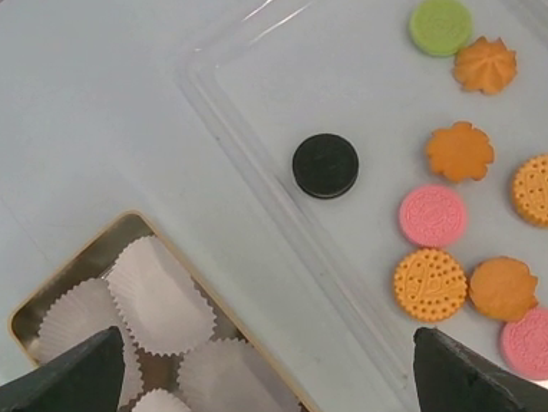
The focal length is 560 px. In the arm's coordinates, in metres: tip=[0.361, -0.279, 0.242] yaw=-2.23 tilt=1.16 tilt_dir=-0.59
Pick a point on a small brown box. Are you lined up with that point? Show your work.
Small brown box: at (25, 313)
Going straight down, the gripper lands at: (324, 396)
Offset right in the image ≈ -0.191 m
Offset up in the image ≈ 0.053 m
Image right, in the arm's axes = (cos(yaw), sin(yaw)) = (cos(-2.23), sin(-2.23)) = (-0.612, -0.790)
Image up, in the arm's axes = (-sin(yaw), cos(yaw)) = (0.790, -0.612)
Move = offset right × image right + offset up × image up = -0.191 × (-0.612, -0.790) + 0.053 × (0.790, -0.612) = (0.159, 0.118) m
New position = tip + move = (0.361, -0.279) + (0.159, 0.118) = (0.520, -0.161) m
Length of the move = √(0.159² + 0.118²) = 0.198 m
Lined up (within 0.02 m)? 0.198 ≥ 0.02, so no
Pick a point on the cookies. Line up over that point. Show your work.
Cookies: at (432, 216)
Going straight down, the gripper lands at: (324, 396)
Offset right in the image ≈ 0.077 m
Offset up in the image ≈ 0.116 m
Image right, in the arm's axes = (cos(yaw), sin(yaw)) = (cos(-2.23), sin(-2.23)) = (-0.612, -0.790)
Image up, in the arm's axes = (-sin(yaw), cos(yaw)) = (0.790, -0.612)
Move = offset right × image right + offset up × image up = 0.077 × (-0.612, -0.790) + 0.116 × (0.790, -0.612) = (0.045, -0.132) m
New position = tip + move = (0.361, -0.279) + (0.045, -0.132) = (0.406, -0.411) m
Length of the move = √(0.045² + (-0.132)²) = 0.139 m
Lined up already (within 0.02 m)? 0.139 ≥ 0.02, so no
